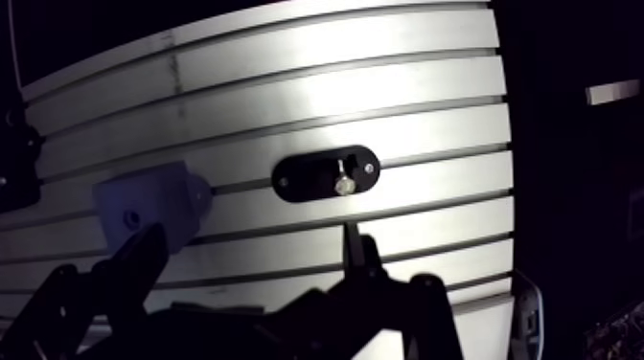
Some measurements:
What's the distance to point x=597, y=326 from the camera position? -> 1.44 m.
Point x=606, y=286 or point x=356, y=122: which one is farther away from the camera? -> Point x=606, y=286.
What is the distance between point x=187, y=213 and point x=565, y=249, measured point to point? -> 1.58 m.
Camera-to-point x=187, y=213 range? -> 0.34 m.
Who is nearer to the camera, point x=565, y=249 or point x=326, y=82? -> Point x=326, y=82.
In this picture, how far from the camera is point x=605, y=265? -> 1.40 m.
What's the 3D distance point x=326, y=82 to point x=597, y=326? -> 2.03 m.
